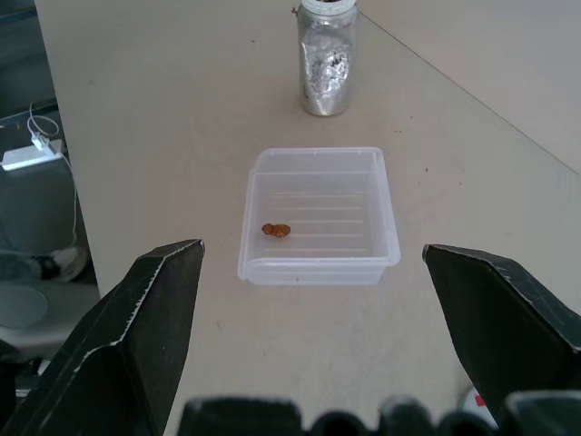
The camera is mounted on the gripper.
Question: From the camera, how far is point (511,349)?
a) 137 millimeters
b) 69 millimeters
Answer: b) 69 millimeters

Question: Report the depth difference of point (267,357) with respect to point (183,246).
a) 382 millimeters
b) 145 millimeters
c) 235 millimeters
Answer: b) 145 millimeters

Question: Quick one: depth of point (394,320)?
a) 245 millimeters
b) 365 millimeters
Answer: a) 245 millimeters

